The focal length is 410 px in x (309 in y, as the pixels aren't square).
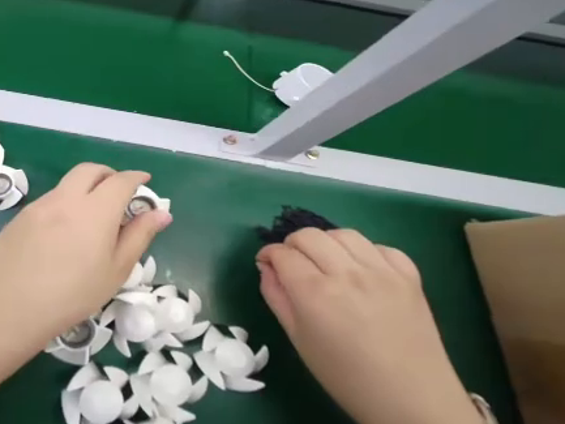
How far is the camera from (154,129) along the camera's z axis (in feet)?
1.088

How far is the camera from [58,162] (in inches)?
11.67

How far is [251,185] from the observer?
37.9 centimetres

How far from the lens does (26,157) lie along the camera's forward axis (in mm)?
282

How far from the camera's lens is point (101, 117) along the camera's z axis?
30.7 cm

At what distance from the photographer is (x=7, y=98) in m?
0.264

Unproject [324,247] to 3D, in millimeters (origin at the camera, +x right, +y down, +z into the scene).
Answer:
(22, 26, 307)

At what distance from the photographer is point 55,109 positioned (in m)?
0.286

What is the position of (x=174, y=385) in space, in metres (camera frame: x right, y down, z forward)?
(-0.067, 0.135, 0.289)

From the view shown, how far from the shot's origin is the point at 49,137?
0.291 metres

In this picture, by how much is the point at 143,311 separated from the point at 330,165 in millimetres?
227

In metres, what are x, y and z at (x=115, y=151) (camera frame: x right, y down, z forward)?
(-0.128, -0.058, 0.322)

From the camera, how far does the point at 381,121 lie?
148.1cm
